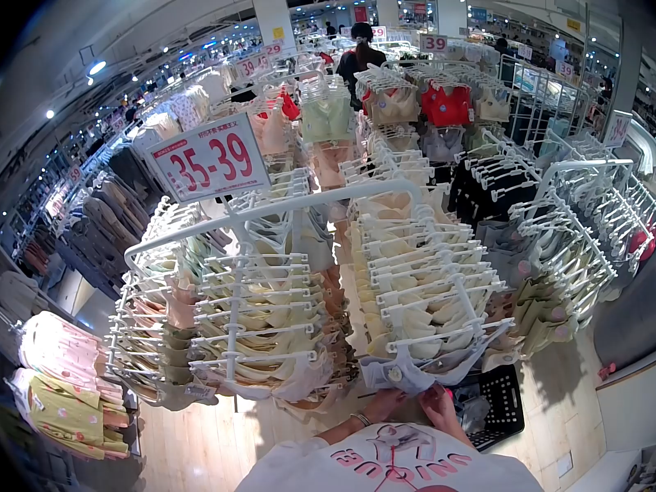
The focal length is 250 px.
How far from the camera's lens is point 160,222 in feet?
2.481

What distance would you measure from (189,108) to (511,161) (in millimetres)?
3992

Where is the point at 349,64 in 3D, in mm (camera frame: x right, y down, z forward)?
(140, -1424, 1591)

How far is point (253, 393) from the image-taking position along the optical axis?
1.507 ft

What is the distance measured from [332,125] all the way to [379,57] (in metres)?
0.917

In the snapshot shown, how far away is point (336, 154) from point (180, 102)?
3.062 meters

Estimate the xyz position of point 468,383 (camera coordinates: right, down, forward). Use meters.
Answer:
(0.811, 0.805, 1.142)

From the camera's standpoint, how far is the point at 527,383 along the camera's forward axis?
1.057m

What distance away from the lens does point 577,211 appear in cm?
52.9

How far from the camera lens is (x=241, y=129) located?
346mm

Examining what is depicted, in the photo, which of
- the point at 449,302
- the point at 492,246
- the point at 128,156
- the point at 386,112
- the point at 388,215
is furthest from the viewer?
the point at 128,156

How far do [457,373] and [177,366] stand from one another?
70.4 centimetres

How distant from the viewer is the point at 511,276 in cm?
54.8

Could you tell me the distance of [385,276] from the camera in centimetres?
47.1

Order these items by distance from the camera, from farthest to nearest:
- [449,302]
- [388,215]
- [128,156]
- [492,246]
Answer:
[128,156]
[388,215]
[492,246]
[449,302]

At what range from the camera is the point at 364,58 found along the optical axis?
4.958 feet

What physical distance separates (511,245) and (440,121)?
1090 millimetres

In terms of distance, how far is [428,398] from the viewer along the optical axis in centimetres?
53.4

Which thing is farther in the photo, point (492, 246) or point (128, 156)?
point (128, 156)

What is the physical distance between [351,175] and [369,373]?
55.6cm

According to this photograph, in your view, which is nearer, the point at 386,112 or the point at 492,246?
the point at 492,246

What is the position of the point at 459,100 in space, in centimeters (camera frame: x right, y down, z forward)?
(79.7, -92.3, 122.0)

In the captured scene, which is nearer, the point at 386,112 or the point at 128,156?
the point at 386,112
